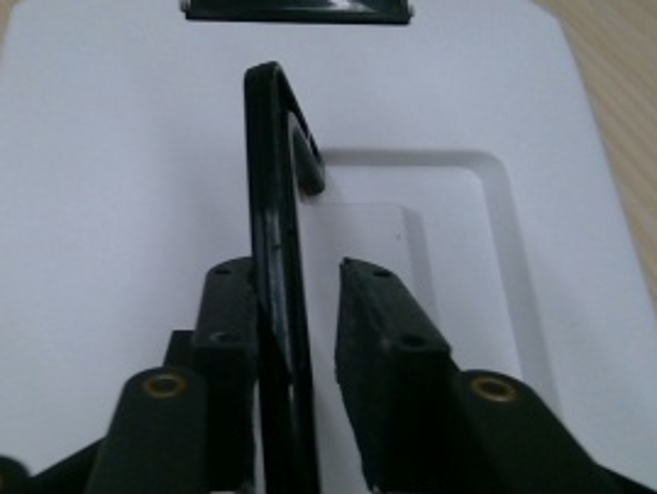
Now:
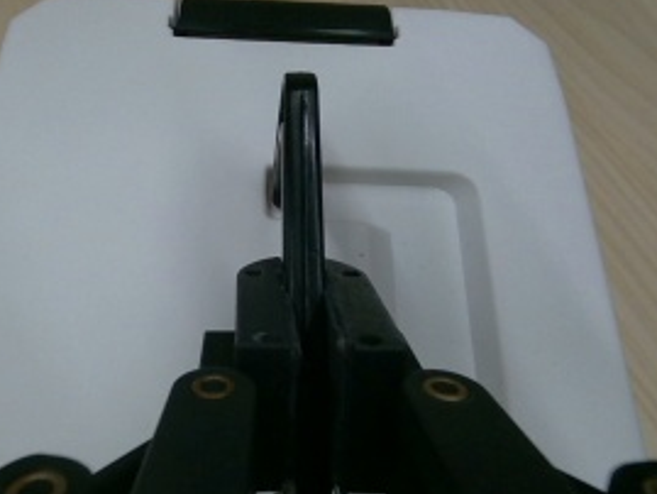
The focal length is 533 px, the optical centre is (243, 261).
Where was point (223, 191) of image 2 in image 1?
hidden
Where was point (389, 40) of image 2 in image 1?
moved
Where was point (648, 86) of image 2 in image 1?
out of view
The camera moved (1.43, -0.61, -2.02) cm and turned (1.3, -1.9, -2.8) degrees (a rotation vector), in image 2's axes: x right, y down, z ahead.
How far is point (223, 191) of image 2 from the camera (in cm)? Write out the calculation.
Same point in image 1: hidden, so can't triangulate
Estimated depth ≈ 12.9 cm
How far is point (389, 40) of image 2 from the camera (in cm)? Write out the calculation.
Same point in image 1: it moved, so can't triangulate
Estimated depth ≈ 15.2 cm
